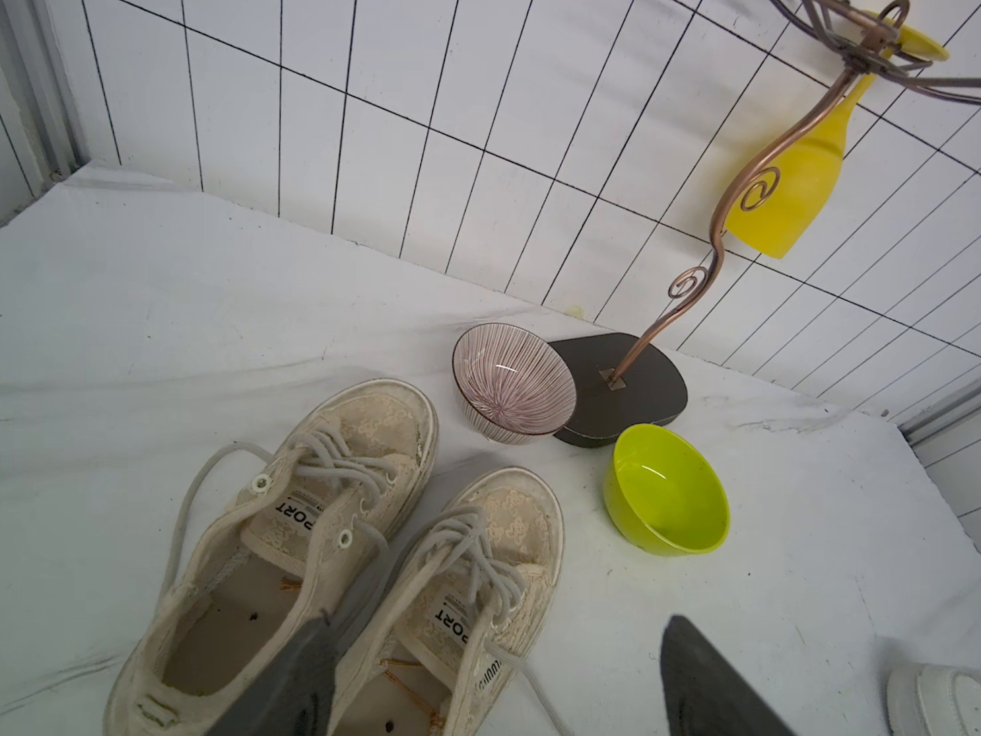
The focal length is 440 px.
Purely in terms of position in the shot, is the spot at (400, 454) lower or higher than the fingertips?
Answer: The spot at (400, 454) is higher in the shot.
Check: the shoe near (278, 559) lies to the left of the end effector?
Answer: yes
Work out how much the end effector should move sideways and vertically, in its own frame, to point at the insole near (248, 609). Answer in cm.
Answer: Shift 12.7 centimeters to the left and 12.1 centimeters down.
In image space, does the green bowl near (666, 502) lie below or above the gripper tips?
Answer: The green bowl near (666, 502) appears above the gripper tips in the image.
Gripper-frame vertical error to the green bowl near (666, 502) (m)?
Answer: Shift 0.192 meters down.
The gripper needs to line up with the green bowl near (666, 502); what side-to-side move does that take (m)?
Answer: Probably 0.171 meters to the right.
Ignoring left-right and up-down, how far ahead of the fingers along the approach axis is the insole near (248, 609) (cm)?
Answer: 10.0 centimeters along the approach axis.
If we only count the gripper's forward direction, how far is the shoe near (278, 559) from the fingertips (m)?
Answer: It's 0.107 meters.
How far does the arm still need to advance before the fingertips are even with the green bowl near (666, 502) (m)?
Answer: About 0.262 meters, forward only.
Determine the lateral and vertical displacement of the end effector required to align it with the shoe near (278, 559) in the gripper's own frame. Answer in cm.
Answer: Aligning the claw with the shoe near (278, 559) in the tool frame takes 10.8 centimeters to the left and 9.5 centimeters down.
